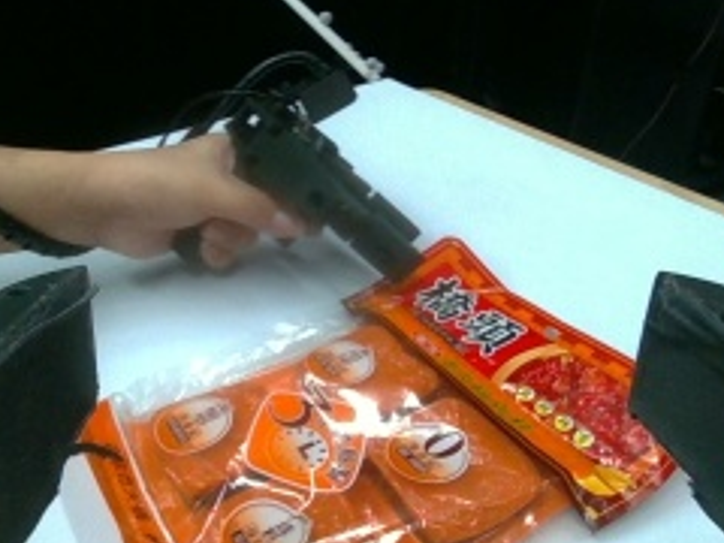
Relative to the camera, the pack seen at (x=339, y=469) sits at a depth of 11in.
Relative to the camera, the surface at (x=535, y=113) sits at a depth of 66in.
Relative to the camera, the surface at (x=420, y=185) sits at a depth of 21in.
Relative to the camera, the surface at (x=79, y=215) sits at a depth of 15in.
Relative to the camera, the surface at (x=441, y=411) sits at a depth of 12in.
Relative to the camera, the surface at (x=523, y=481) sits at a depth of 11in.
